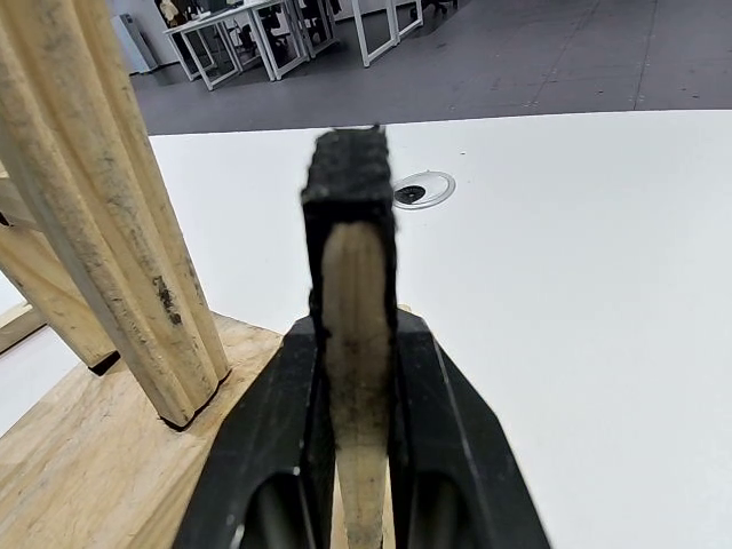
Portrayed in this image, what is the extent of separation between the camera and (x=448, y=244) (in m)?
0.26

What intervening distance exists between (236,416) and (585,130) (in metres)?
0.36

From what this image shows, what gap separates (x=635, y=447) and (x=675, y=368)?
0.148 feet

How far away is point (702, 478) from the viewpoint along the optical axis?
12.8 cm

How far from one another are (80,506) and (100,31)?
0.19 meters

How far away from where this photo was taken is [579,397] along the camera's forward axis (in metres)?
0.16

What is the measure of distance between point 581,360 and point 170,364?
0.19 m

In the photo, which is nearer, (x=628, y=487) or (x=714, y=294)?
(x=628, y=487)

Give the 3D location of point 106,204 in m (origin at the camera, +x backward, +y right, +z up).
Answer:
(-0.107, -0.078, 0.028)

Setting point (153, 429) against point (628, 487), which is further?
point (153, 429)

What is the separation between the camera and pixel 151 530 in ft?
0.48

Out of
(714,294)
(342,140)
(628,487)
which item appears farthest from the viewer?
(714,294)

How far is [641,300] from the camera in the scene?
0.605 feet

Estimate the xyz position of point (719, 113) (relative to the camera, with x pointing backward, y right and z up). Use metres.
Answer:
(-0.268, 0.283, 0.144)

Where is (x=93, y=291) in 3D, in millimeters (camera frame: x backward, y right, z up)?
(-115, -89, 2)

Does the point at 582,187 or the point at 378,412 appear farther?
the point at 582,187

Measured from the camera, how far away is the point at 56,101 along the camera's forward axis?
0.09 meters

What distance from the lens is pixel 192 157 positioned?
21.72 inches

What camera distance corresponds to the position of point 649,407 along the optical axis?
150mm

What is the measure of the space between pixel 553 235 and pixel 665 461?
144mm

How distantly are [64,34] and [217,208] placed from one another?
1.088 ft

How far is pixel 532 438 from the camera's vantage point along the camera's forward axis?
15.4 centimetres

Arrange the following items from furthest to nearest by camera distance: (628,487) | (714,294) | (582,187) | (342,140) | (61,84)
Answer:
(582,187), (714,294), (628,487), (61,84), (342,140)
